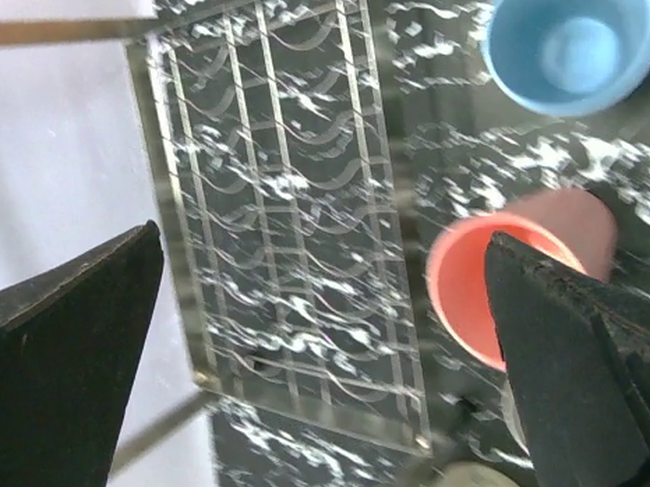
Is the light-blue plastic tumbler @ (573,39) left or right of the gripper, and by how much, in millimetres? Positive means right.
+161
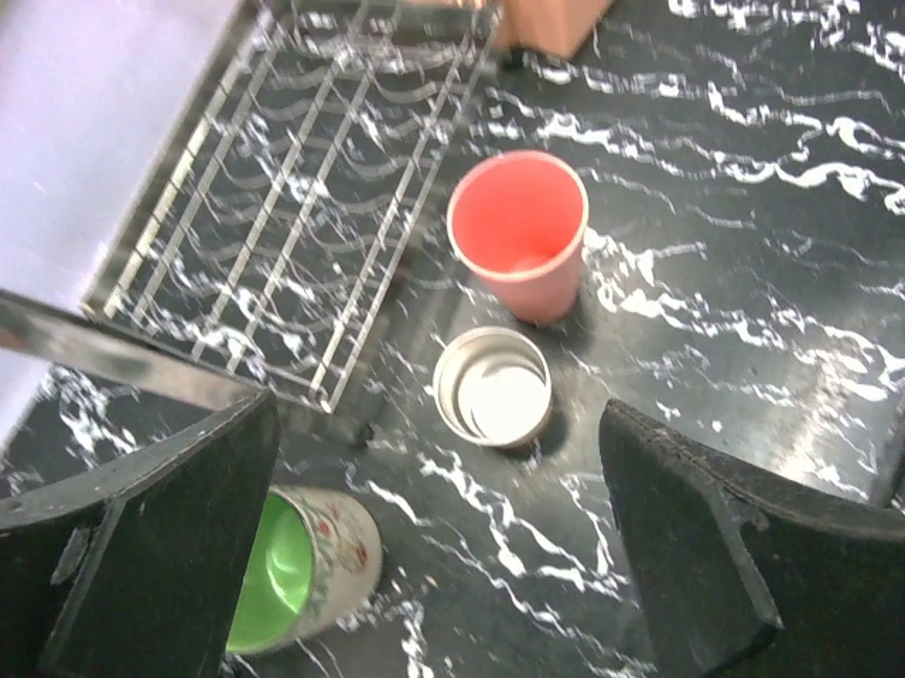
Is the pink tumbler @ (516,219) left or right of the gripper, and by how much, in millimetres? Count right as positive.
+54
